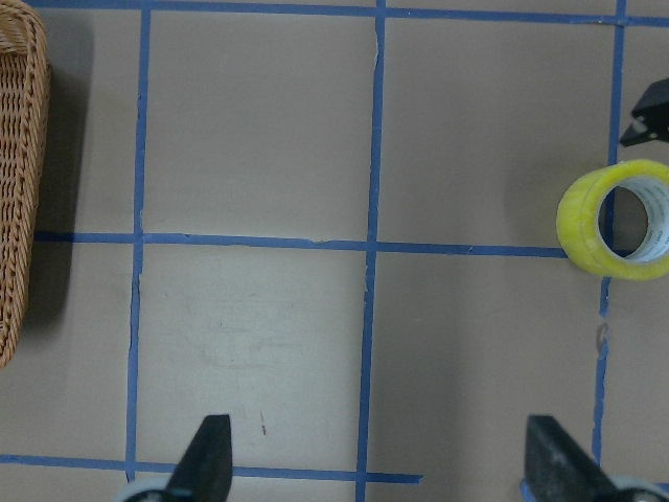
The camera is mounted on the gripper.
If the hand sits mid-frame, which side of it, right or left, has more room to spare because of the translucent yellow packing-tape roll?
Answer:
left
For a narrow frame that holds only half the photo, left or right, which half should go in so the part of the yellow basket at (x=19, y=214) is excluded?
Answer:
right
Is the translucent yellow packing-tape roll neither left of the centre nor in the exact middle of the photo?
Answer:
yes
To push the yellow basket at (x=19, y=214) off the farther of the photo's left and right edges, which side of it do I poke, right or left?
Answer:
left
